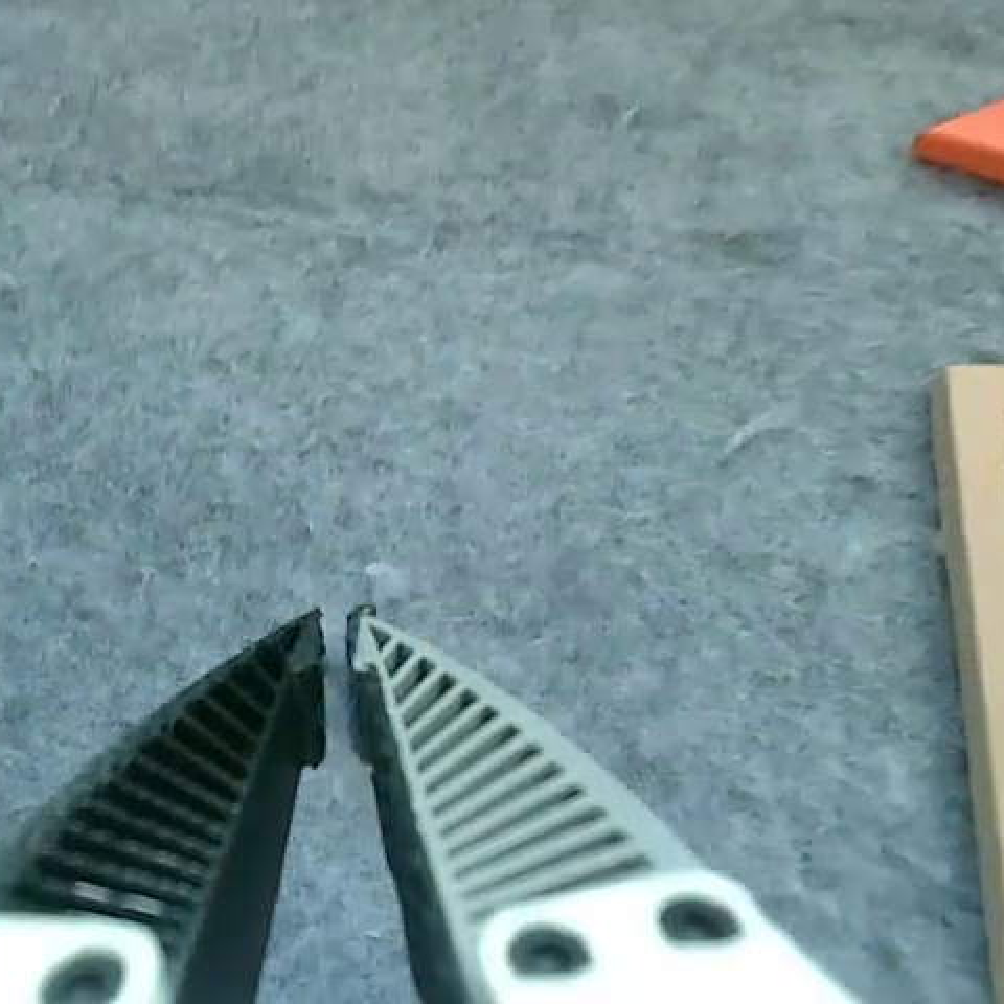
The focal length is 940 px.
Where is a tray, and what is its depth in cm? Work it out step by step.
Position in the image: (979, 628)
Edges: (989, 367), (989, 954)
Apparent span = 954 - 367 = 587 px
Actual span ≈ 11.1 cm
Distance from the camera = focal length · actual span / apparent span = 940 · 11.1 / 587 = 17.8 cm
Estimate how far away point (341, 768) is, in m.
0.191
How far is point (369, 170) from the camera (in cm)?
23.3
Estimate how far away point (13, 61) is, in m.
0.258
